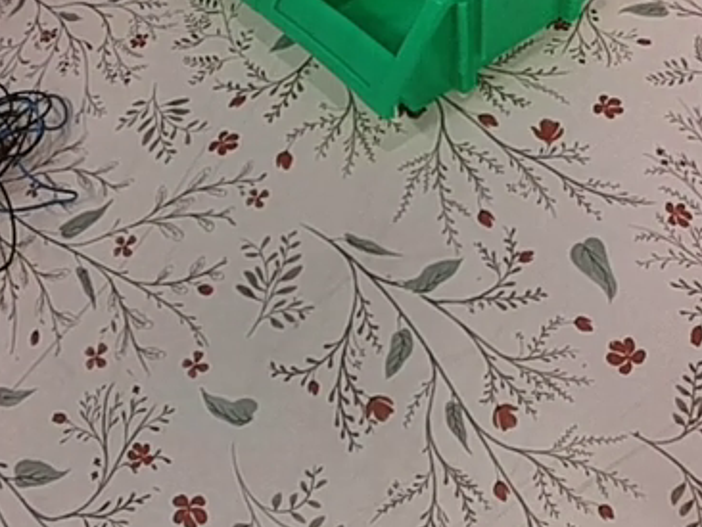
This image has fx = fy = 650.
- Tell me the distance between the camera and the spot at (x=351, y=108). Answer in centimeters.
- 35.5 centimeters from the camera.
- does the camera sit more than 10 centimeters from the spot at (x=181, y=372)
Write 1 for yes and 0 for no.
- 1
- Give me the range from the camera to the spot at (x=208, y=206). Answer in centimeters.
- Estimated at 33.8 centimeters.
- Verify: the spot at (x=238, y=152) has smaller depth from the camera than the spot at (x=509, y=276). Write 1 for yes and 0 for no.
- 0
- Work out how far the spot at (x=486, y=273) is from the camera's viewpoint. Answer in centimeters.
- It's roughly 29.5 centimeters from the lens.
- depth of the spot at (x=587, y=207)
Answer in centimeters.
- It's 30.4 centimeters away.
